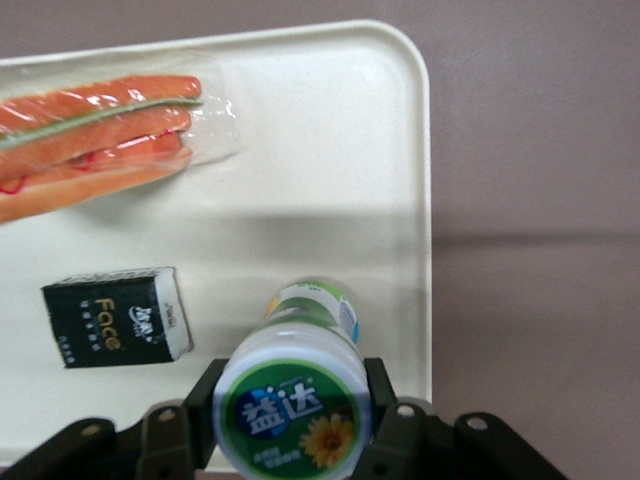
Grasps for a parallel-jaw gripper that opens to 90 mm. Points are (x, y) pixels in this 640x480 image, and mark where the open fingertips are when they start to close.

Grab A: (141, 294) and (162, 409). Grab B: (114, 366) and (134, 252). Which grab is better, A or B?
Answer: B

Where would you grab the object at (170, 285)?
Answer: [[148, 243], [159, 371]]

